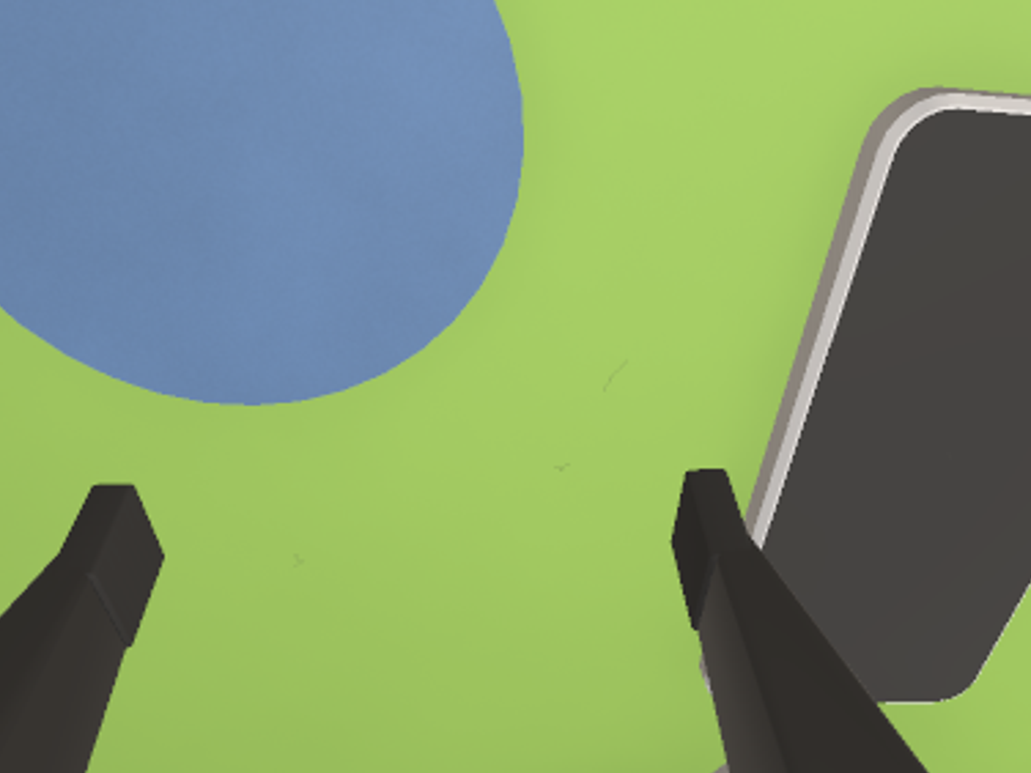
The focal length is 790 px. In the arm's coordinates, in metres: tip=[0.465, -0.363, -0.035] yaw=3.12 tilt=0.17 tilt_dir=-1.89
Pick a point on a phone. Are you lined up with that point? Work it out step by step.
Phone: pixel (972, 365)
Where the gripper would land: (419, 377)
Offset right in the picture ~ 0.101 m
Offset up in the picture ~ 0.001 m
Picture right, in the arm's axes = (cos(yaw), sin(yaw)) = (cos(3.12), sin(3.12)) = (-1.000, 0.022)
Picture up, in the arm's axes = (-sin(yaw), cos(yaw)) = (-0.022, -1.000)
Move = offset right * picture right + offset up * picture up = 0.101 * (-1.000, 0.022) + 0.001 * (-0.022, -1.000) = (-0.101, 0.001) m
Goal = tip + move = (0.465, -0.363) + (-0.101, 0.001) = (0.364, -0.362) m
Distance to move = sqrt((-0.101)**2 + 0.001**2) = 0.101 m
Lined up (within 0.02 m)? 0.101 >= 0.02, so no
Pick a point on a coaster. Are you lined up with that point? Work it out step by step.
Coaster: pixel (198, 100)
Where the gripper would land: (419, 377)
Offset right in the picture ~ -0.028 m
Offset up in the picture ~ 0.050 m
Picture right, in the arm's axes = (cos(yaw), sin(yaw)) = (cos(3.12), sin(3.12)) = (-1.000, 0.022)
Picture up, in the arm's axes = (-sin(yaw), cos(yaw)) = (-0.022, -1.000)
Move = offset right * picture right + offset up * picture up = -0.028 * (-1.000, 0.022) + 0.050 * (-0.022, -1.000) = (0.027, -0.051) m
Goal = tip + move = (0.465, -0.363) + (0.027, -0.051) = (0.492, -0.414) m
Distance to move = sqrt(0.027**2 + (-0.051)**2) = 0.058 m
Lined up (within 0.02 m)? 0.058 >= 0.02, so no
